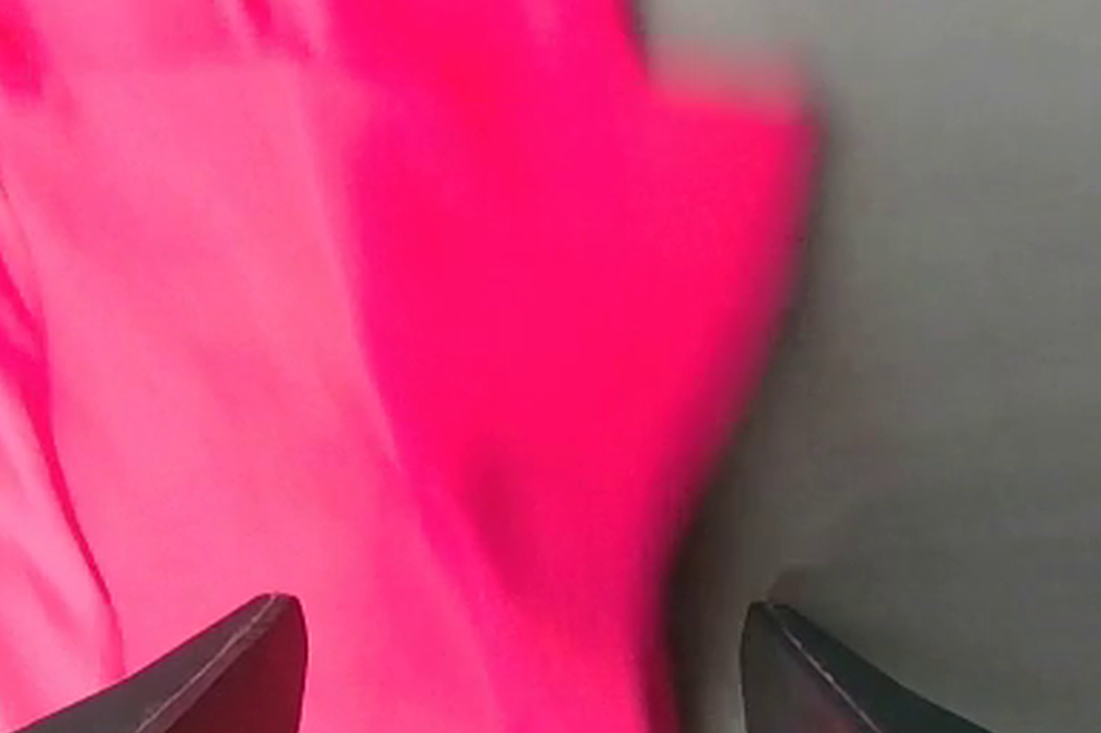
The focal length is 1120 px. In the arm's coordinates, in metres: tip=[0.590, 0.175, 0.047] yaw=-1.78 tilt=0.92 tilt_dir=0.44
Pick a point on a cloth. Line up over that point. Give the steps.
Cloth: at (335, 375)
Where the gripper would land: (578, 601)
Error right in the picture ≈ -0.055 m
Error up in the picture ≈ 0.029 m
Picture right, in the arm's axes = (cos(yaw), sin(yaw)) = (cos(-1.78), sin(-1.78)) = (-0.208, -0.978)
Picture up, in the arm's axes = (-sin(yaw), cos(yaw)) = (0.978, -0.208)
Move = error right × picture right + error up × picture up = -0.055 × (-0.208, -0.978) + 0.029 × (0.978, -0.208) = (0.040, 0.048) m
Goal = tip + move = (0.590, 0.175) + (0.040, 0.048) = (0.630, 0.223) m
Distance to move = √(0.040² + 0.048²) = 0.062 m
Lined up before moving (within 0.02 m)? 0.062 ≥ 0.02, so no
